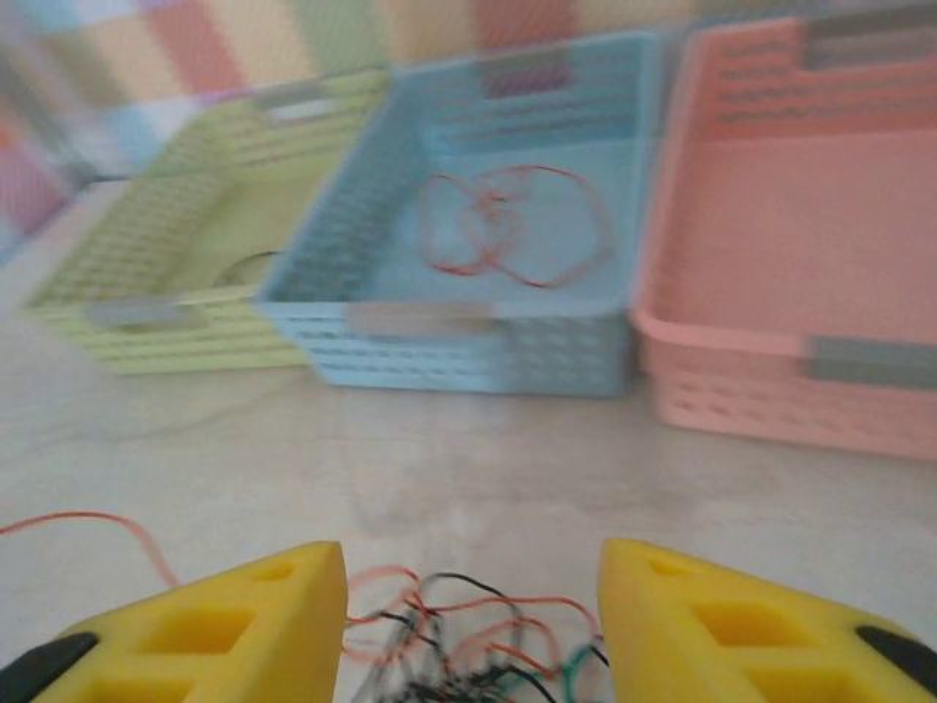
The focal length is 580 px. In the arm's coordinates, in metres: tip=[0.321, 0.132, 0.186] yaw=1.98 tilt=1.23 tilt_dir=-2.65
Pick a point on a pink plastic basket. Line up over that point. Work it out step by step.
Pink plastic basket: at (785, 315)
Spot straight below the gripper: below the image
Offset right in the image ≈ 0.143 m
Offset up in the image ≈ 0.196 m
Image right, in the arm's axes = (cos(yaw), sin(yaw)) = (cos(1.98), sin(1.98)) = (-0.398, 0.917)
Image up, in the arm's axes = (-sin(yaw), cos(yaw)) = (-0.917, -0.398)
Move = offset right × image right + offset up × image up = 0.143 × (-0.398, 0.917) + 0.196 × (-0.917, -0.398) = (-0.237, 0.053) m
Goal = tip + move = (0.321, 0.132) + (-0.237, 0.053) = (0.084, 0.185) m
Distance to move = √((-0.237)² + 0.053²) = 0.243 m
Lined up already (within 0.02 m)? 0.243 ≥ 0.02, so no
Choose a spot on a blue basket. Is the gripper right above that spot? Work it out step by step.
Blue basket: at (382, 321)
Spot straight below the gripper: below the image
Offset right in the image ≈ -0.065 m
Offset up in the image ≈ 0.171 m
Image right, in the arm's axes = (cos(yaw), sin(yaw)) = (cos(1.98), sin(1.98)) = (-0.398, 0.917)
Image up, in the arm's axes = (-sin(yaw), cos(yaw)) = (-0.917, -0.398)
Move = offset right × image right + offset up × image up = -0.065 × (-0.398, 0.917) + 0.171 × (-0.917, -0.398) = (-0.131, -0.128) m
Goal = tip + move = (0.321, 0.132) + (-0.131, -0.128) = (0.190, 0.004) m
Distance to move = √((-0.131)² + (-0.128)²) = 0.183 m
Lined up (within 0.02 m)? 0.183 ≥ 0.02, so no
